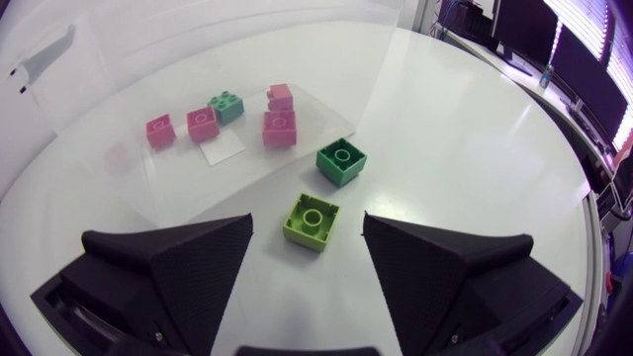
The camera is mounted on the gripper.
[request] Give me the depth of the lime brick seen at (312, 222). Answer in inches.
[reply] 6.3 in.
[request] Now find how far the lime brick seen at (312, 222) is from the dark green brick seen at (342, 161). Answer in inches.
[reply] 2.3 in.
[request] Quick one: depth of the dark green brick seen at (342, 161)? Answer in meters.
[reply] 0.189 m.
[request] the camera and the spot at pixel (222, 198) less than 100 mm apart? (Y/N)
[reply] N.
